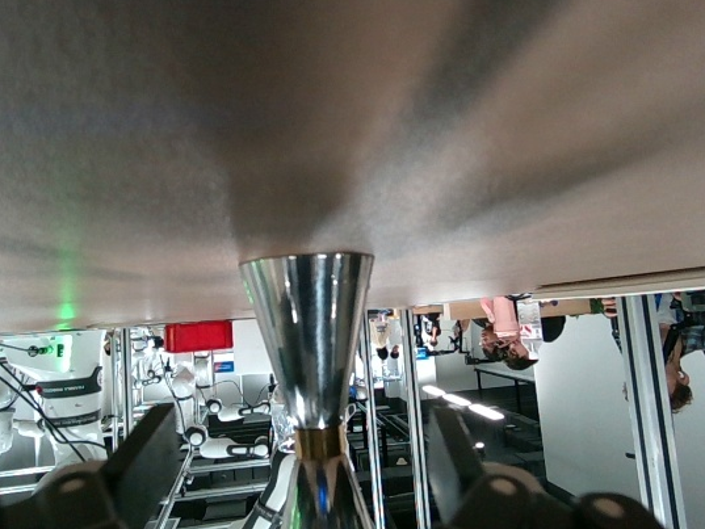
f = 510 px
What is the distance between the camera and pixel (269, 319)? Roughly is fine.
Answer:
0.15 m
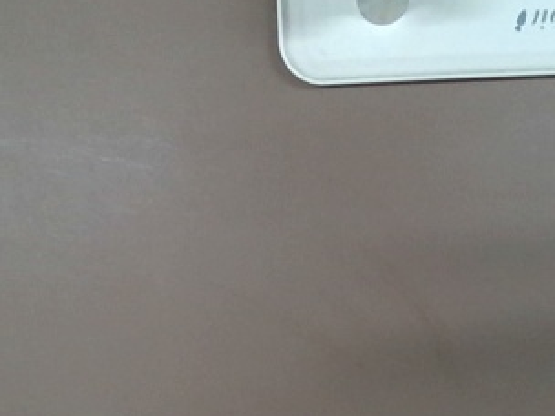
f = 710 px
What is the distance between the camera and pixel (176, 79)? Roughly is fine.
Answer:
0.58 m
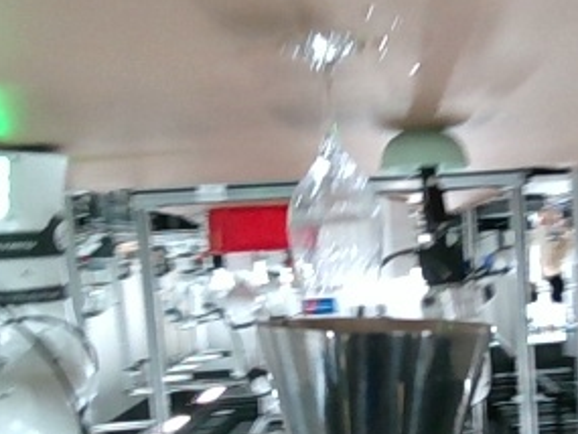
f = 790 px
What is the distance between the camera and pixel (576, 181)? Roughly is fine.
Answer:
1.75 m
